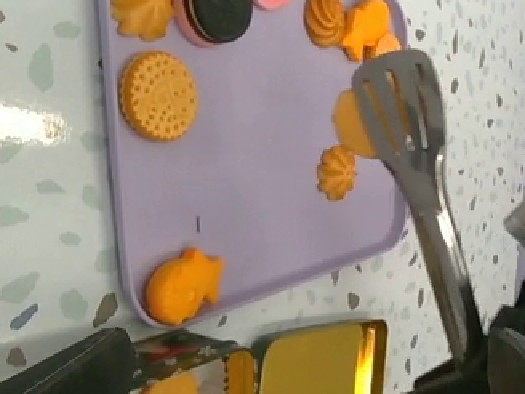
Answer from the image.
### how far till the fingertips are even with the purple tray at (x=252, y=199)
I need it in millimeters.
221 millimeters

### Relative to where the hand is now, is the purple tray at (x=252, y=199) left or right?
left

